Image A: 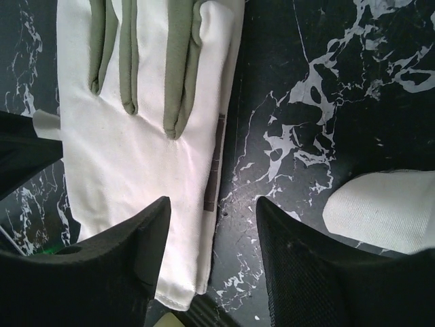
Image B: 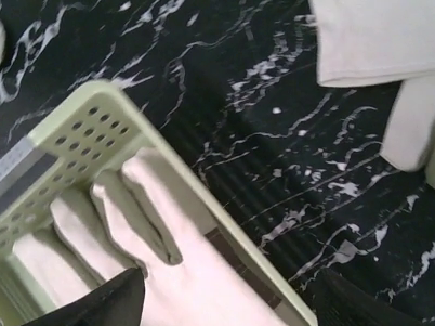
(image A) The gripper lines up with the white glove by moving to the left.
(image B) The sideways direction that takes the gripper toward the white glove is right.
